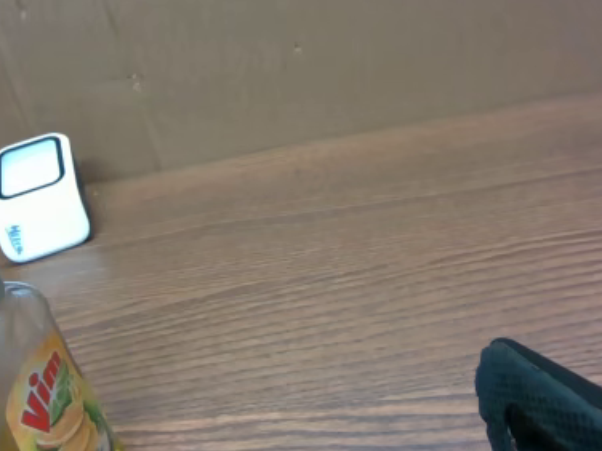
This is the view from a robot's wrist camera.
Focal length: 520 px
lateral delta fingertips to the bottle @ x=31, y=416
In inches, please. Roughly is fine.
Approximately 3 in to the left.
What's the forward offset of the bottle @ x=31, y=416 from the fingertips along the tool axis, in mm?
Something like 85 mm.
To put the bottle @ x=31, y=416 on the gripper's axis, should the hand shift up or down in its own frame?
It's down in the gripper's frame.
